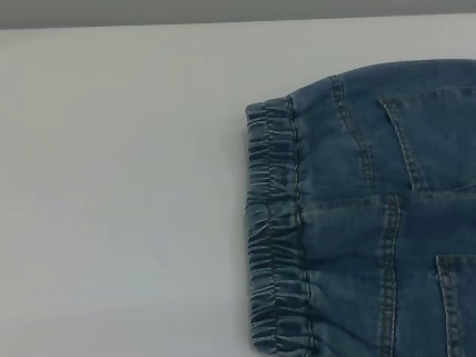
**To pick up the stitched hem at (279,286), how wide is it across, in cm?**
roughly 4.3 cm

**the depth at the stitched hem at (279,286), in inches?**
19.7 in from the camera.

